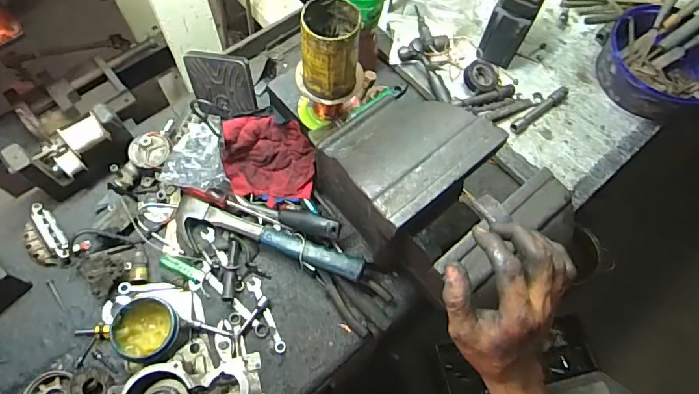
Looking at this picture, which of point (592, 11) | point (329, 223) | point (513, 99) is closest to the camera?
point (329, 223)

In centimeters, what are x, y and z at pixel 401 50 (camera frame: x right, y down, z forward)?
(10.7, -29.9, 92.4)

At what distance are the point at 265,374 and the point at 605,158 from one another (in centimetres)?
73.1

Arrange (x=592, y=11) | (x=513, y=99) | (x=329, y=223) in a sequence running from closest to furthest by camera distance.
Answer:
(x=329, y=223)
(x=513, y=99)
(x=592, y=11)

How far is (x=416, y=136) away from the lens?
23.29 inches

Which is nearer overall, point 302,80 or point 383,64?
point 302,80

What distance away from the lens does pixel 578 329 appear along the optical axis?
143.5 cm

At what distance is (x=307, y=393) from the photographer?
27.61 inches

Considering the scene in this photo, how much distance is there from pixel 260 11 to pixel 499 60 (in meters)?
0.595

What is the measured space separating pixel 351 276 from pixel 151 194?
39.7 centimetres

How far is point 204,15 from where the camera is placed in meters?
0.938

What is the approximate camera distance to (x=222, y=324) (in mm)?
724

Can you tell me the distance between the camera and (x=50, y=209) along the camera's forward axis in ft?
2.538

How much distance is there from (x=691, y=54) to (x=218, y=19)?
1178 mm

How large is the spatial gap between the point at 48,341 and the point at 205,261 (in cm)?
26.4

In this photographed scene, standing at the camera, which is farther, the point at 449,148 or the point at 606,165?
the point at 606,165

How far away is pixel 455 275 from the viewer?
15.45 inches

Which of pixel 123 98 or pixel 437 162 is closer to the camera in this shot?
pixel 437 162

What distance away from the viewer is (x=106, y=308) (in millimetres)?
737

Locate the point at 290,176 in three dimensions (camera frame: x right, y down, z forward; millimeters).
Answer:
(-100, -34, 762)

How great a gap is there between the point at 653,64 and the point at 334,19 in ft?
2.312

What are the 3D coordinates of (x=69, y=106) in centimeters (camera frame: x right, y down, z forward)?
(-62.3, -20.1, 100.5)

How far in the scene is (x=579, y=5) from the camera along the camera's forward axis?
3.270ft
